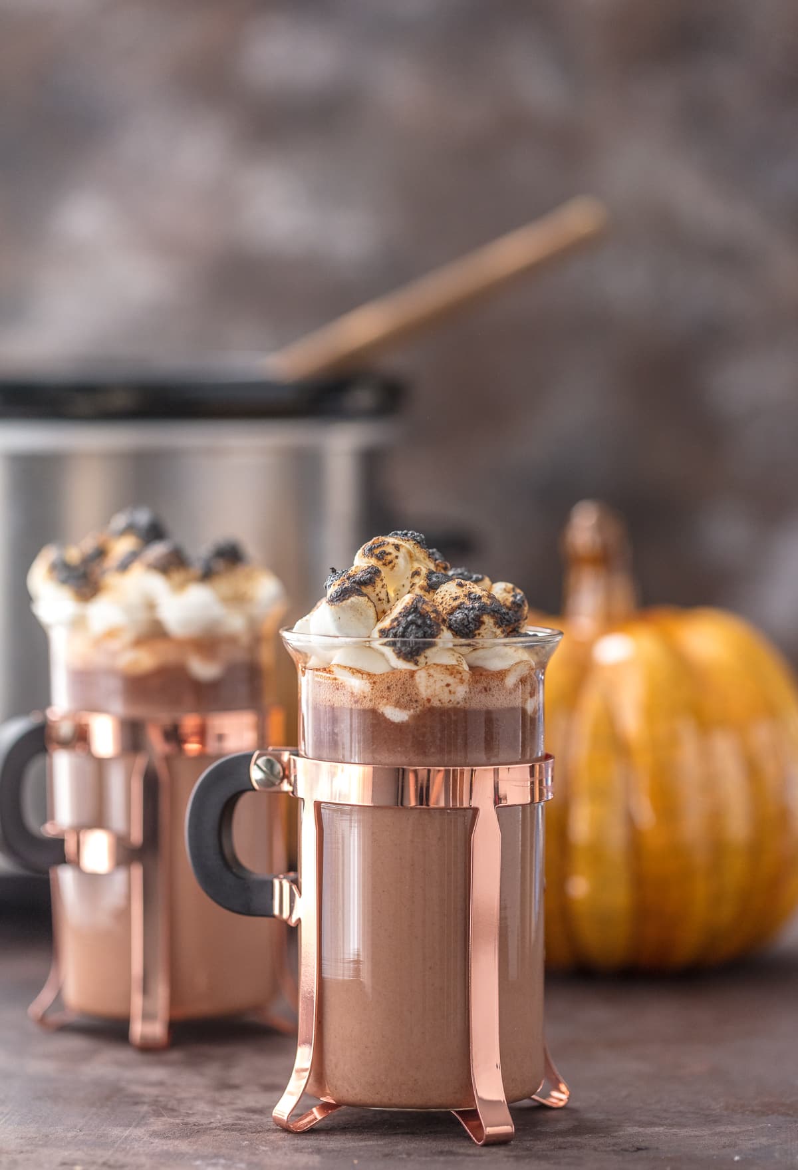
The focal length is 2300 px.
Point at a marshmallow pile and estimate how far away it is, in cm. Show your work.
Position in the image: (150, 585)
Endpoints: (28, 576), (283, 594)
Span in the image = sqrt((283 - 28)**2 + (594 - 576)**2) = 256 px
Physical span ~ 7.5 cm
Depth = focal length * physical span / span in the image = 2300 * 7.5 / 256 = 67.4 cm
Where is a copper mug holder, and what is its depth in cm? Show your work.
Position in the image: (309, 898)
Endpoints: (263, 751), (548, 1106)
Span in the image = sqrt((548 - 263)**2 + (1106 - 751)**2) = 455 px
Physical span ~ 11.6 cm
Depth = focal length * physical span / span in the image = 2300 * 11.6 / 455 = 58.6 cm
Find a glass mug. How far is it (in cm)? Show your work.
Position in the image: (403, 882)
Endpoints: (397, 640), (425, 1107)
Span in the image = sqrt((425 - 397)**2 + (1107 - 640)**2) = 468 px
Physical span ~ 11.8 cm
Depth = focal length * physical span / span in the image = 2300 * 11.8 / 468 = 58.0 cm
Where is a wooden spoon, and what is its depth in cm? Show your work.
Position in the image: (439, 294)
Endpoints: (275, 376), (605, 207)
Span in the image = sqrt((605 - 275)**2 + (376 - 207)**2) = 371 px
Physical span ~ 13.5 cm
Depth = focal length * physical span / span in the image = 2300 * 13.5 / 371 = 83.7 cm
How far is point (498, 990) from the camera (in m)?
0.58
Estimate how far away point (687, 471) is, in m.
1.02
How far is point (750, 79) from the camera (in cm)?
100.6
